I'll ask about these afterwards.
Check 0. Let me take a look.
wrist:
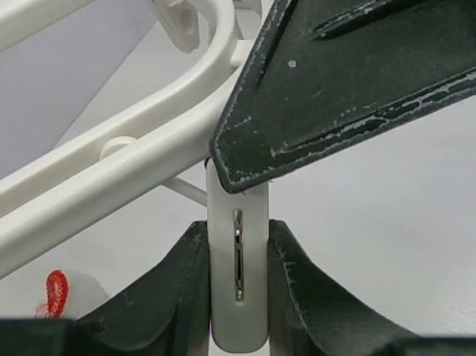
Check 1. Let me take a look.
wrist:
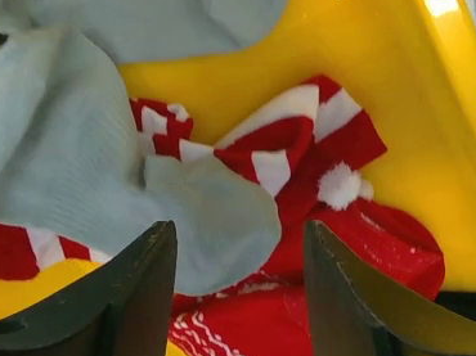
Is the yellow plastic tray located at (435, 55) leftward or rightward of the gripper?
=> right
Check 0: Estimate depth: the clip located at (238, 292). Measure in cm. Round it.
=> 12
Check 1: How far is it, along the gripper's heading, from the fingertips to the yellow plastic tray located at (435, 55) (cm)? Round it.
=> 4
